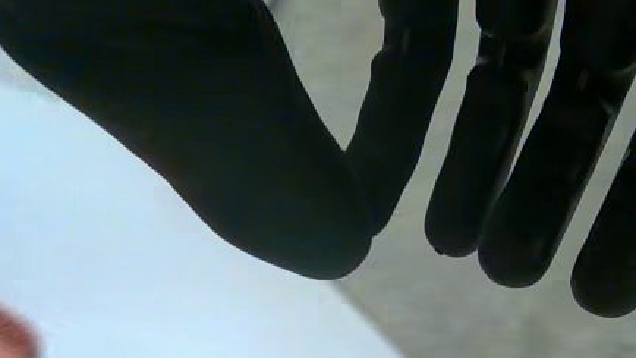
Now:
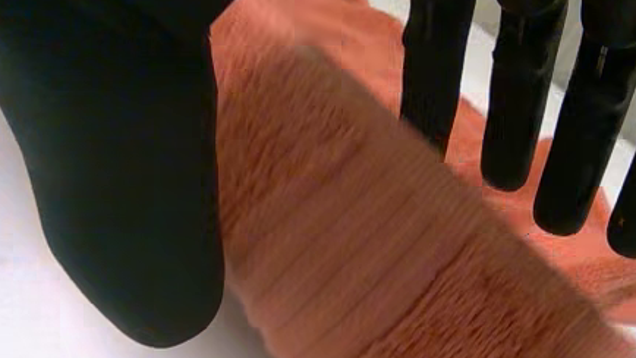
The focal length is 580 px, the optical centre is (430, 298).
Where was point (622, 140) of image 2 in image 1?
out of view
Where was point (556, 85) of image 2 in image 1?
out of view
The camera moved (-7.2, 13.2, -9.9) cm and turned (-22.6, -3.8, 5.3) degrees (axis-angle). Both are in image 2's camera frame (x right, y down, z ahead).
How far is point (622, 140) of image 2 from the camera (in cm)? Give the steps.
Match in image 1: out of view, so can't triangulate
Estimated depth ≈ 64.1 cm
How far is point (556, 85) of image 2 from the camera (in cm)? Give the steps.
Match in image 1: out of view, so can't triangulate
Estimated depth ≈ 67.2 cm
